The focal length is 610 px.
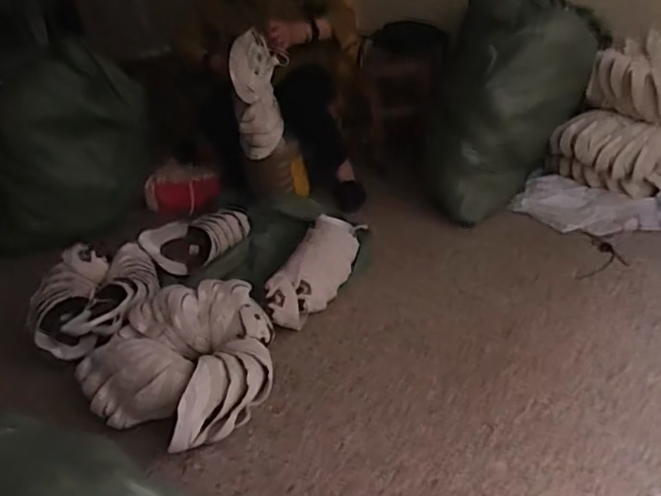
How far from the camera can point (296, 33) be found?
5.866 ft

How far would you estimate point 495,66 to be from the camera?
1.620m

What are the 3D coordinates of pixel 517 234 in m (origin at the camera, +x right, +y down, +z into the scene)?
(0.515, -0.038, 1.681)

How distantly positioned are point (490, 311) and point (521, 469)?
425 millimetres

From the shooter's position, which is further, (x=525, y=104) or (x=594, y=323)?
(x=525, y=104)

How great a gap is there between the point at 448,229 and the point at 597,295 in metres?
0.468

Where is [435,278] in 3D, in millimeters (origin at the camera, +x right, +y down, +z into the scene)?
(262, 76, 1519)

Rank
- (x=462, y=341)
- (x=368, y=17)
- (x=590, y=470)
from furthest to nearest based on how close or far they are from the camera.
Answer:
(x=368, y=17) → (x=462, y=341) → (x=590, y=470)

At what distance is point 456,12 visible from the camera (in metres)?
2.496

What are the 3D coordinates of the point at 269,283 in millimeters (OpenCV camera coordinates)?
(-137, 80, 1381)

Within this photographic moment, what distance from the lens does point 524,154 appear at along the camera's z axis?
1.748 m

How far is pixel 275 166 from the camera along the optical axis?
1.813 meters

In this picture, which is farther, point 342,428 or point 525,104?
point 525,104

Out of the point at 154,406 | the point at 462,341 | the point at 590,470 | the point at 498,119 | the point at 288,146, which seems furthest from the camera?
the point at 288,146

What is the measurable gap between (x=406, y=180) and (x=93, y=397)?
1297 millimetres

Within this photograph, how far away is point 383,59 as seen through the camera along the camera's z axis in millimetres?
2071

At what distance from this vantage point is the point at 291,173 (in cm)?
186.4

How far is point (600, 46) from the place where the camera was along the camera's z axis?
5.626ft

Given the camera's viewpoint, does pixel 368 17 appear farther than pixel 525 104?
Yes

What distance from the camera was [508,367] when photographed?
123.2 cm

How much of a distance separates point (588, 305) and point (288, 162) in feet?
3.077

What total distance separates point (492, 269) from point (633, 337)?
365mm

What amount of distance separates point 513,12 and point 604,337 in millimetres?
988
